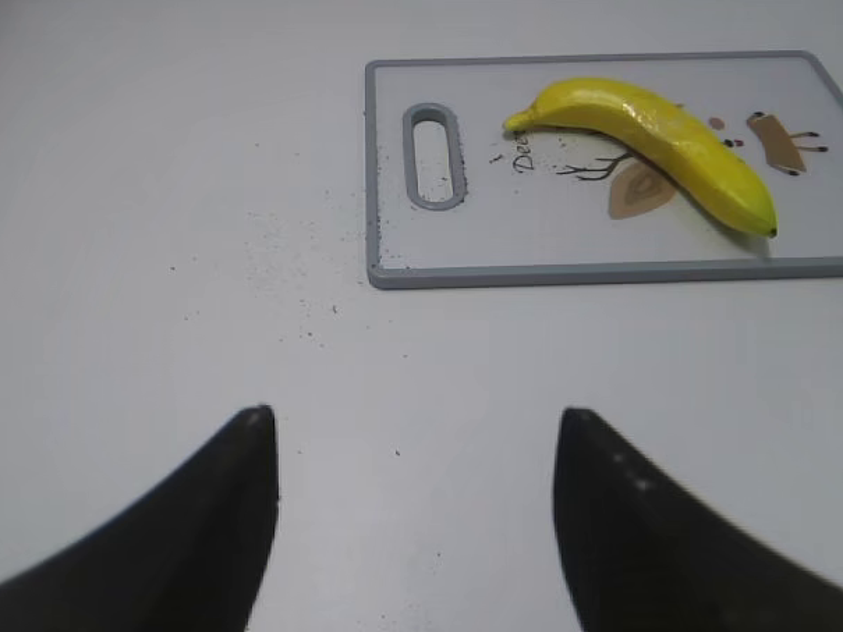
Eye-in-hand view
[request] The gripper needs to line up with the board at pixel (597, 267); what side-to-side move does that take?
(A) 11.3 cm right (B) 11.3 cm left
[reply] (A)
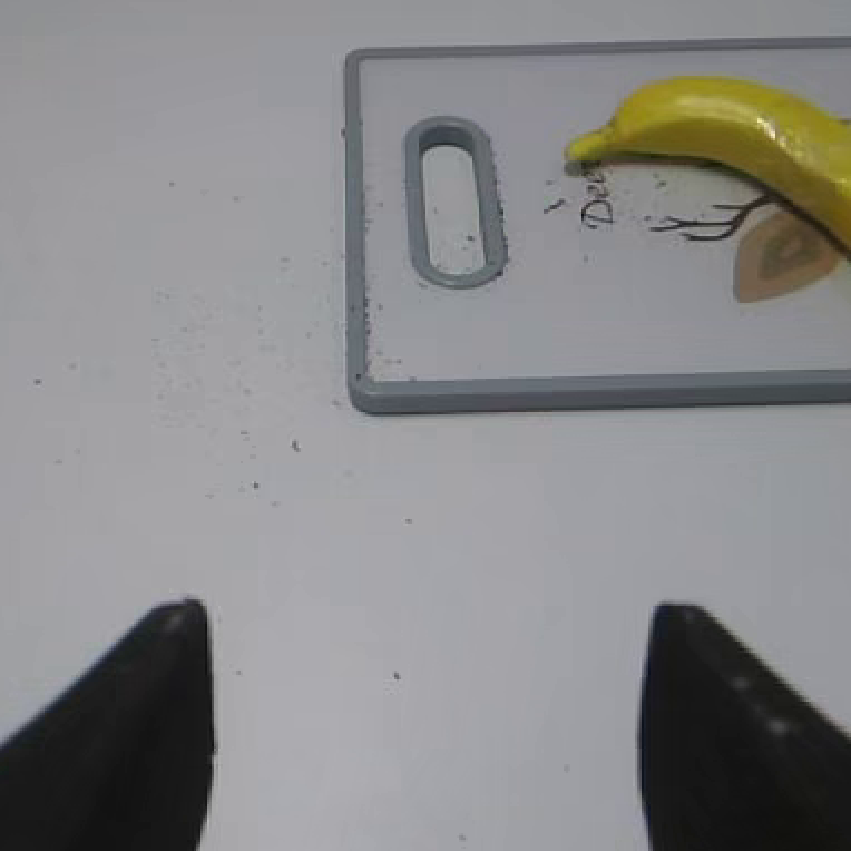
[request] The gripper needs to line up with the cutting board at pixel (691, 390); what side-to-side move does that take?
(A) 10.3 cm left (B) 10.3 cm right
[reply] (B)
